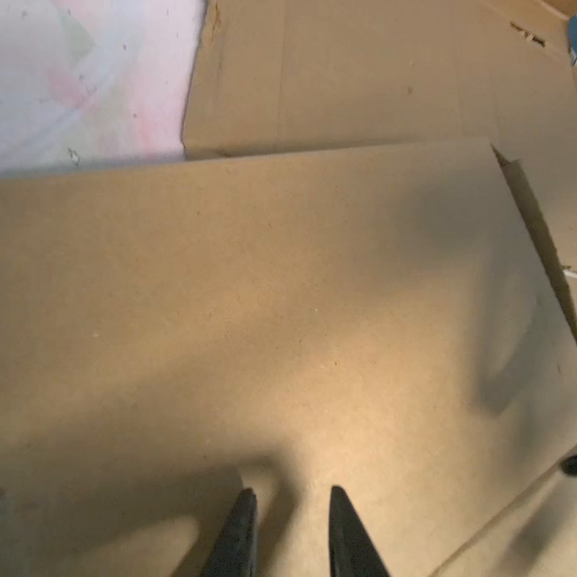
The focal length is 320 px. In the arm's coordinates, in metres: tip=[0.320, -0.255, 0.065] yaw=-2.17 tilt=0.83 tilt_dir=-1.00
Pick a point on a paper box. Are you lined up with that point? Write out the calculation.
Paper box: pixel (240, 300)
Going straight down, the gripper lands at: (276, 497)
Gap right in the picture ≈ -0.015 m
Gap up in the picture ≈ 0.058 m
Picture right, in the arm's axes = (cos(yaw), sin(yaw)) = (cos(-2.17), sin(-2.17)) = (-0.564, -0.826)
Picture up, in the arm's axes = (-sin(yaw), cos(yaw)) = (0.826, -0.564)
Move = gap right × picture right + gap up × picture up = -0.015 × (-0.564, -0.826) + 0.058 × (0.826, -0.564) = (0.056, -0.020) m
Goal = tip + move = (0.320, -0.255) + (0.056, -0.020) = (0.376, -0.275) m
Distance to move = √(0.056² + (-0.020)²) = 0.059 m
Lined up (within 0.02 m)? 0.059 ≥ 0.02, so no
